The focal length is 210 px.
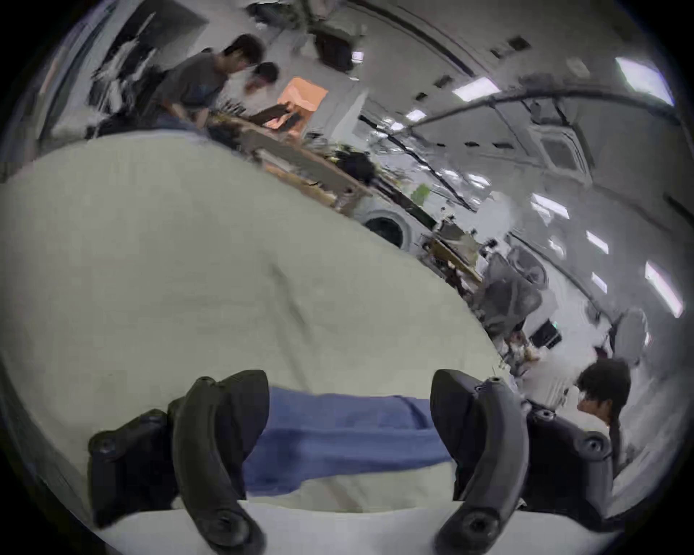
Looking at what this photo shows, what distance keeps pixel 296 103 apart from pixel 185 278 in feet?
21.48

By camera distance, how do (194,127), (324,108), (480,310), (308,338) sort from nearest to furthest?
(308,338)
(194,127)
(480,310)
(324,108)

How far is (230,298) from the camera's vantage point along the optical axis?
0.764 ft

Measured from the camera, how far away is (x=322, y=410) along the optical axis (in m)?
0.19

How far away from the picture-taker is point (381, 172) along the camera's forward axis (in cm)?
123.2

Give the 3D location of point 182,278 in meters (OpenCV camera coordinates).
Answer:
(-0.204, 0.001, 0.201)

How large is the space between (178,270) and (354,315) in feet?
0.97

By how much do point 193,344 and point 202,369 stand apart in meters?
0.03

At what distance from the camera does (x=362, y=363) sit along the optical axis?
0.965ft

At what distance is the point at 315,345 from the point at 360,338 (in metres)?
0.10

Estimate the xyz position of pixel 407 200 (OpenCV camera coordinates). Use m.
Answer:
(0.411, -0.534, 1.316)

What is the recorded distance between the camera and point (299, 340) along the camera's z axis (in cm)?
25.6

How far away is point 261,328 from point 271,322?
1.9 cm

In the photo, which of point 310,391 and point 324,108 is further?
point 324,108

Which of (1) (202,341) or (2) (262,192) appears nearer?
(1) (202,341)

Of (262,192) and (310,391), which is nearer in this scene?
(310,391)

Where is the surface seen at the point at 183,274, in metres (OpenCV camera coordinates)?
(-0.207, -0.005, 0.206)

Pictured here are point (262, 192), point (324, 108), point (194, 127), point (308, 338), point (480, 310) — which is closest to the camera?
point (308, 338)

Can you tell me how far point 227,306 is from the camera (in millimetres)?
222

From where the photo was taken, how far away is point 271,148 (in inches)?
41.08

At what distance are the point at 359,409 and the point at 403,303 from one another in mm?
385

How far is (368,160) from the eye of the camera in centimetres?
116.1

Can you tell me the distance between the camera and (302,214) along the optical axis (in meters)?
0.62
